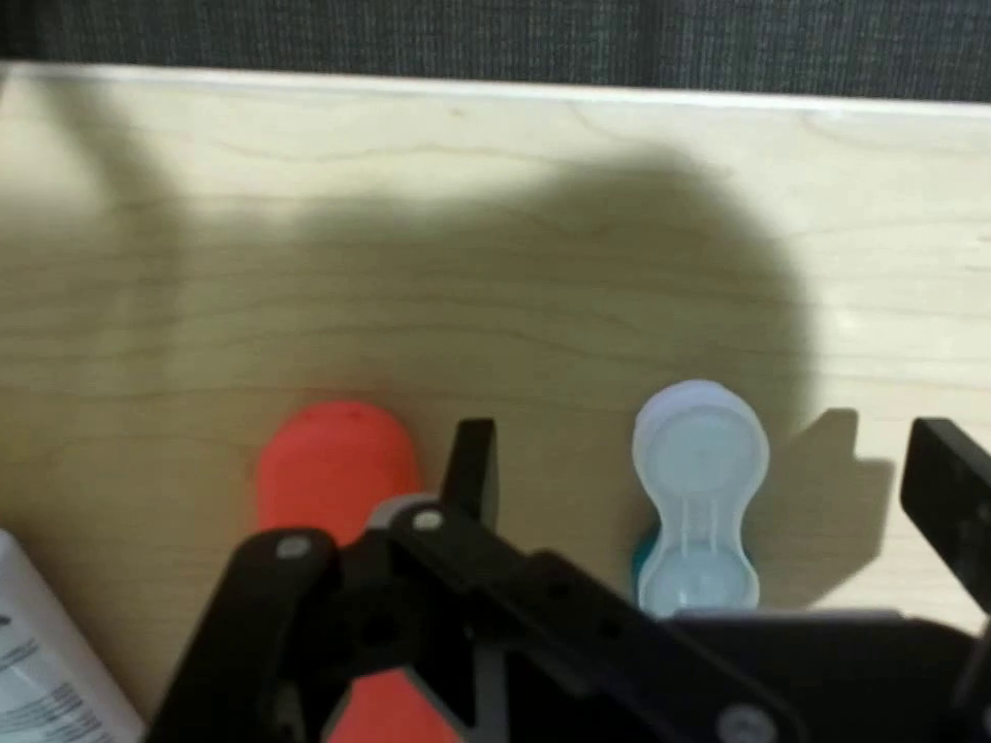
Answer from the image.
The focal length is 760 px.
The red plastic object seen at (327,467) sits 16.2 centimeters from the camera.
